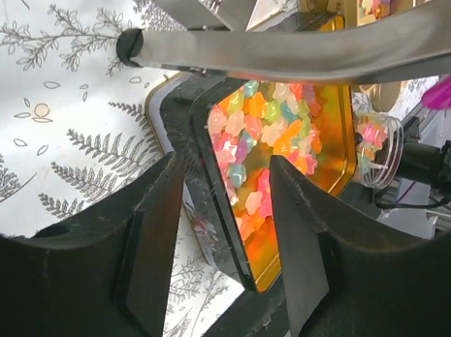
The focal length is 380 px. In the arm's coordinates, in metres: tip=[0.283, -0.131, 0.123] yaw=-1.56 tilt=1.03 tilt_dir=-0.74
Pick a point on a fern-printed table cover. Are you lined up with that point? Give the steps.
Fern-printed table cover: pixel (39, 129)
Going straight down, the gripper lands at: (89, 122)
Gap right in the picture ≈ -0.028 m
Gap up in the picture ≈ 0.001 m
Picture right, in the arm's axes = (cos(yaw), sin(yaw)) = (cos(-1.56), sin(-1.56)) = (0.011, -1.000)
Picture up, in the arm's axes = (-sin(yaw), cos(yaw)) = (1.000, 0.011)
Move = gap right × picture right + gap up × picture up = -0.028 × (0.011, -1.000) + 0.001 × (1.000, 0.011) = (0.001, 0.028) m
New position = tip + move = (0.283, -0.131) + (0.001, 0.028) = (0.284, -0.103) m
Distance to move = √(0.001² + 0.028²) = 0.028 m
Lined up (within 0.02 m)? 0.028 ≥ 0.02, so no
